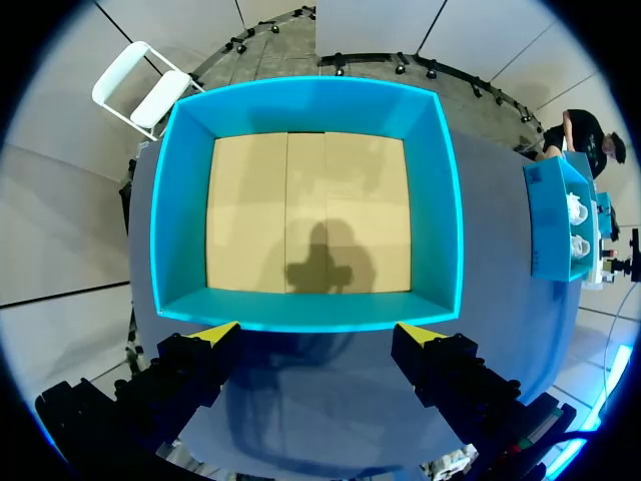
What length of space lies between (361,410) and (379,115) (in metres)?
0.555

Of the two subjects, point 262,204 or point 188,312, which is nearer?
point 188,312

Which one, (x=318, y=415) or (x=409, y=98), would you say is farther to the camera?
(x=318, y=415)

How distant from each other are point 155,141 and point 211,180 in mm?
226

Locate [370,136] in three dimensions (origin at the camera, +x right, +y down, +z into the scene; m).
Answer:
(0.092, -0.196, 0.338)

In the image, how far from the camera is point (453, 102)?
1.132 metres

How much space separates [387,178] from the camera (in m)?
0.340

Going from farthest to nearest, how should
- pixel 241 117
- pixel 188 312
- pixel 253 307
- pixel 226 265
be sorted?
pixel 226 265 → pixel 241 117 → pixel 253 307 → pixel 188 312

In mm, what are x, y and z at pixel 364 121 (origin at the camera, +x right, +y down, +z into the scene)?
(74, -202, 298)

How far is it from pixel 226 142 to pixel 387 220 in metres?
0.323

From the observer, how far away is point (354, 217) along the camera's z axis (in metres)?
0.340

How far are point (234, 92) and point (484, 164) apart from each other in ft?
1.662

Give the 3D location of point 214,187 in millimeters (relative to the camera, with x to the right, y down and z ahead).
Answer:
(-186, -103, 337)

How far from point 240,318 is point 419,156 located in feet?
1.107

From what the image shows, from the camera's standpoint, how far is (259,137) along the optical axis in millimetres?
337

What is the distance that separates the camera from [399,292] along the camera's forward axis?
337 mm

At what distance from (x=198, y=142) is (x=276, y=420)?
1.868ft

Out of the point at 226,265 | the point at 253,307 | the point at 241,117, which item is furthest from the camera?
the point at 226,265

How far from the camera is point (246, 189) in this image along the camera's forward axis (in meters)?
0.338

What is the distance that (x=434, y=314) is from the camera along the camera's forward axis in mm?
212

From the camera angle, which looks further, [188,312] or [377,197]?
[377,197]

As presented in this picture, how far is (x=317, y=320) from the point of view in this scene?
22.0 cm

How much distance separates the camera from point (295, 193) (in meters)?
0.339
